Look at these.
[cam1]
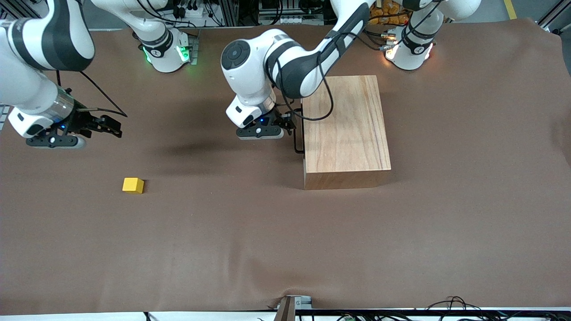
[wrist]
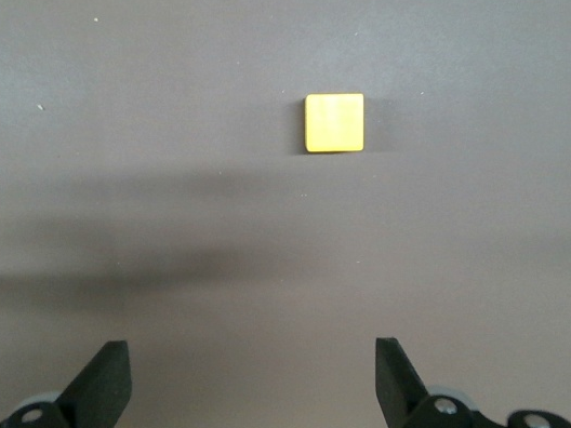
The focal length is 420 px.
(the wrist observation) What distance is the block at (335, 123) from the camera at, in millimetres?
approximately 361 mm
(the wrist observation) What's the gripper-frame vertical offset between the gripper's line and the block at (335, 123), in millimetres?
up 98 mm
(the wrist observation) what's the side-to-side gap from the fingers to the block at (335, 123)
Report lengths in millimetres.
right 60 mm
